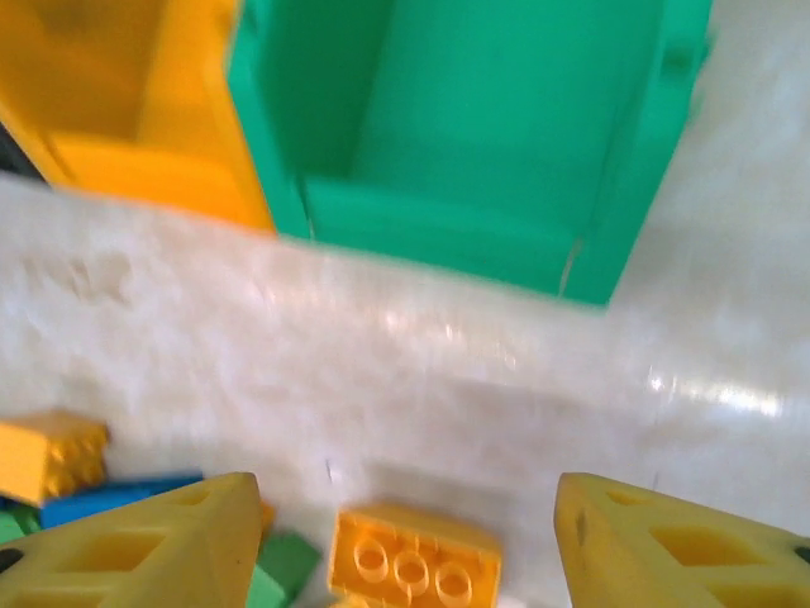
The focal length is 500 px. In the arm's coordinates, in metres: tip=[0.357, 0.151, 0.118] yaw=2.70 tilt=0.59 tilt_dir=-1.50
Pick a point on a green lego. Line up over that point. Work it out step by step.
Green lego: at (287, 560)
Where the gripper would land: (491, 412)
Error right in the image ≈ -0.081 m
Error up in the image ≈ -0.063 m
Image right, in the arm's axes = (cos(yaw), sin(yaw)) = (cos(2.70), sin(2.70)) = (-0.904, 0.427)
Image up, in the arm's axes = (-sin(yaw), cos(yaw)) = (-0.427, -0.904)
Move = error right × image right + error up × image up = -0.081 × (-0.904, 0.427) + (-0.063) × (-0.427, -0.904) = (0.100, 0.022) m
Goal = tip + move = (0.357, 0.151) + (0.100, 0.022) = (0.457, 0.173) m
Distance to move = √(0.100² + 0.022²) = 0.102 m
Lined up to begin with (within 0.02 m)? 0.102 ≥ 0.02, so no
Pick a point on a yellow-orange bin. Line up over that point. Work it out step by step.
Yellow-orange bin: at (117, 104)
Where the gripper would land: (491, 412)
Error right in the image ≈ -0.171 m
Error up in the image ≈ 0.139 m
Image right, in the arm's axes = (cos(yaw), sin(yaw)) = (cos(2.70), sin(2.70)) = (-0.904, 0.427)
Image up, in the arm's axes = (-sin(yaw), cos(yaw)) = (-0.427, -0.904)
Move = error right × image right + error up × image up = -0.171 × (-0.904, 0.427) + 0.139 × (-0.427, -0.904) = (0.095, -0.199) m
Goal = tip + move = (0.357, 0.151) + (0.095, -0.199) = (0.452, -0.048) m
Distance to move = √(0.095² + (-0.199)²) = 0.221 m
Lined up to begin with (within 0.02 m)? 0.221 ≥ 0.02, so no
